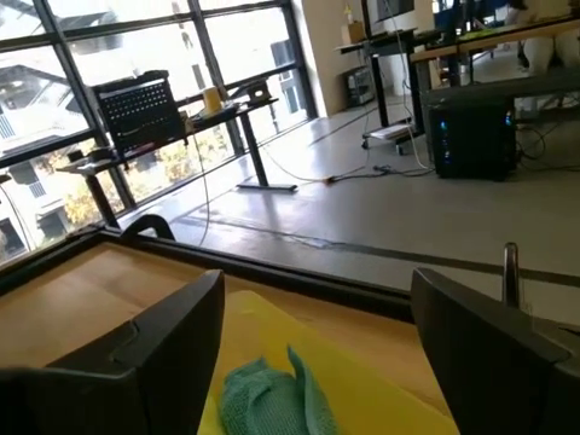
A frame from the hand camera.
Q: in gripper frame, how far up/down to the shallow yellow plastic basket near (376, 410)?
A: In the gripper frame, the vertical correction needed to align with the shallow yellow plastic basket near (376, 410) is 6 inches down.
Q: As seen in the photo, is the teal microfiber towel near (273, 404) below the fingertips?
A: Yes.
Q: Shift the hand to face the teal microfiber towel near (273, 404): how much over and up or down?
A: 1 inch to the left and 5 inches down in the gripper frame.
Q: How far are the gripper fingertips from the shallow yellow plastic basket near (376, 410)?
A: 7 inches.
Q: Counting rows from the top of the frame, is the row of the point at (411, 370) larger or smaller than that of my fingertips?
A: The row number is larger for the point at (411, 370).
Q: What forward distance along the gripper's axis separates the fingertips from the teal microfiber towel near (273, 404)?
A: 4 inches more.
